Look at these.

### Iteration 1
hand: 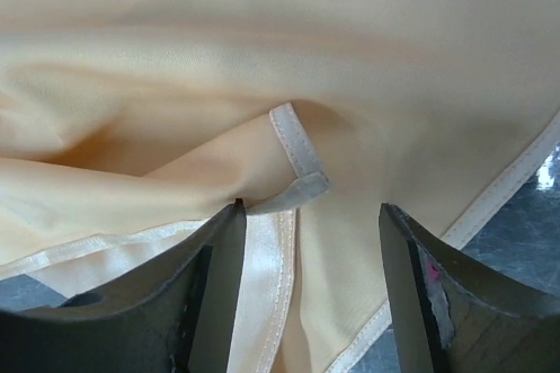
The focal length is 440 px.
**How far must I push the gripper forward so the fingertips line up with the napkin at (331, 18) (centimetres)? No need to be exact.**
5 cm


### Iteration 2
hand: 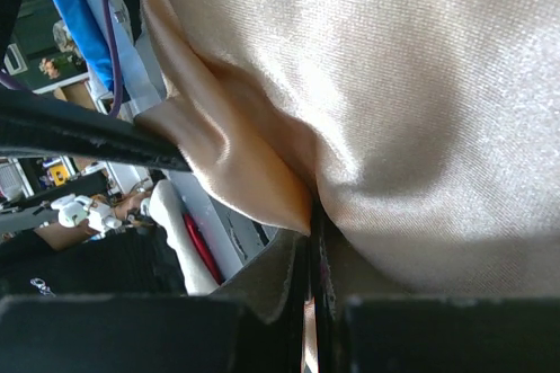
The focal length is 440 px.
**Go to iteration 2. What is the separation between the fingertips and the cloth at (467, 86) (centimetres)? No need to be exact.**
9 cm

